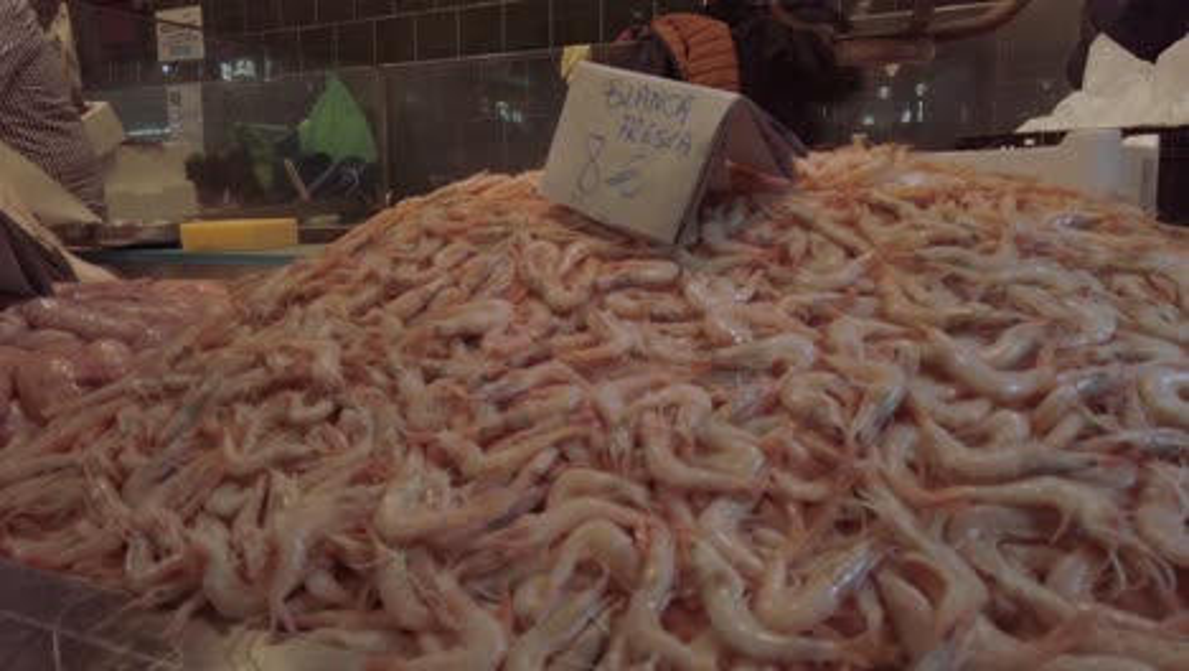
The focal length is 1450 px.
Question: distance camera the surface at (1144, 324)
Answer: 83.5 cm

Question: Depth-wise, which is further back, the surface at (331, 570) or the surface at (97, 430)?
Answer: the surface at (97, 430)

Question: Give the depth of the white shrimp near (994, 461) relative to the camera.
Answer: 75.4 cm

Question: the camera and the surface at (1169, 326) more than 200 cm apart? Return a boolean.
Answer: false

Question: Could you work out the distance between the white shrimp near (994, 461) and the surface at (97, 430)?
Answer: 56.3 cm

